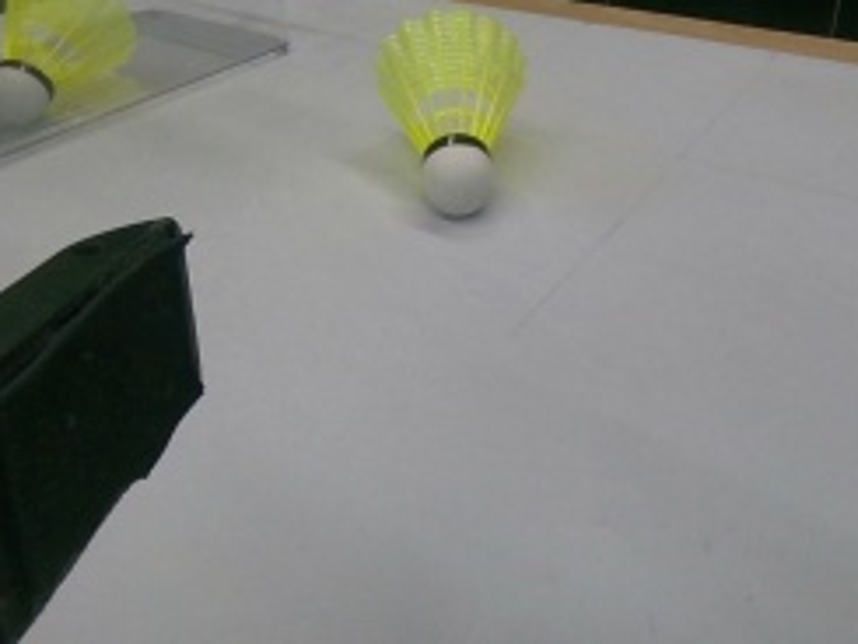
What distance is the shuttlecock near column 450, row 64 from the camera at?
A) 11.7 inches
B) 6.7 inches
A) 11.7 inches

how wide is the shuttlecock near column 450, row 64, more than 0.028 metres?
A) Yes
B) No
A) Yes

